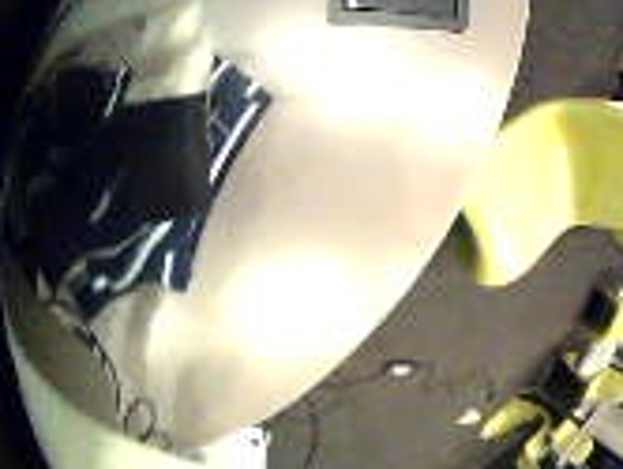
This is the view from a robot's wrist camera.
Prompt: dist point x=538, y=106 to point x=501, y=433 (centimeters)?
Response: Around 293.2cm.

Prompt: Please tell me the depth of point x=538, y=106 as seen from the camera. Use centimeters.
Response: Around 55.2cm.

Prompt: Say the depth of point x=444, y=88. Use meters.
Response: Around 0.241m.

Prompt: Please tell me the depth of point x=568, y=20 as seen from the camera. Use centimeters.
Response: Around 82.0cm.

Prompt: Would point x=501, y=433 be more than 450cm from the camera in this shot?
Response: No.

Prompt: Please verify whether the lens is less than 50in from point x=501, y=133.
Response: Yes.

